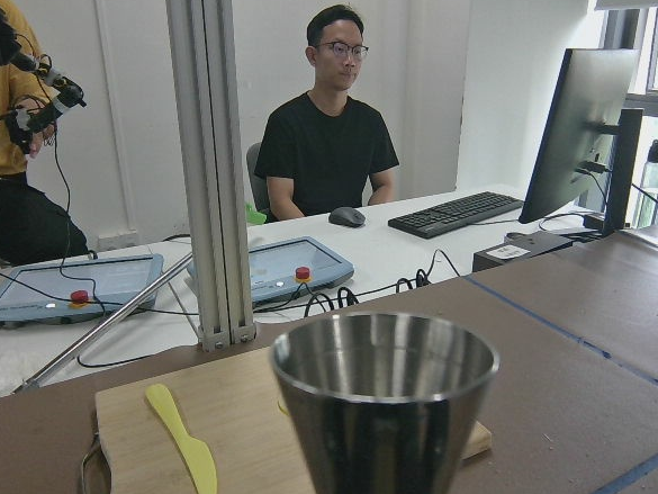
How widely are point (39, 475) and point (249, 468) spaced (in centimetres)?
19.1

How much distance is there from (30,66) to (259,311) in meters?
0.67

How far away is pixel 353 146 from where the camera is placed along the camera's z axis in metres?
1.84

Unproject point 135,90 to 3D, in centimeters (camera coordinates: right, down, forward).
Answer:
(-84.3, -68.2, 228.8)

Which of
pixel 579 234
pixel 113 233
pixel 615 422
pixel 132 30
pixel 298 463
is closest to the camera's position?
pixel 298 463

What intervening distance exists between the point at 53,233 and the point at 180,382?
0.91 m

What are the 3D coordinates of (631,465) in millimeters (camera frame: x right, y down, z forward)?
(276, 199, 471)

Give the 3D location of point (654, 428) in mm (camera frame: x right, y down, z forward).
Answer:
(325, 181, 516)

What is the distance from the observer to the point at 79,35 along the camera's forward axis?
6.954 feet

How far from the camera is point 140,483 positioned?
1.430ft

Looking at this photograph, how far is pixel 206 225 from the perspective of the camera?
59.1 centimetres

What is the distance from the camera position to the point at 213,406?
20.80 inches

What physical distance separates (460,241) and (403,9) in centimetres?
165.8

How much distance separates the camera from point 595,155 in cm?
116.8

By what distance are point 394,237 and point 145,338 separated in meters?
0.67

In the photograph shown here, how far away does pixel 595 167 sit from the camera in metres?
1.15

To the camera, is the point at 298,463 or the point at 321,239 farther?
the point at 321,239

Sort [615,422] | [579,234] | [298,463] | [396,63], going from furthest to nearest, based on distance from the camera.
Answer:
[396,63], [579,234], [615,422], [298,463]

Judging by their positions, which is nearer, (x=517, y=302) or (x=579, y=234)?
(x=517, y=302)

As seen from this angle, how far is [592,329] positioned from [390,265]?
514mm

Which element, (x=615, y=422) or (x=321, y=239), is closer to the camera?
(x=615, y=422)

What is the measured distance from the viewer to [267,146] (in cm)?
177.2

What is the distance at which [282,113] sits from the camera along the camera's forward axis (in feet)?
5.83
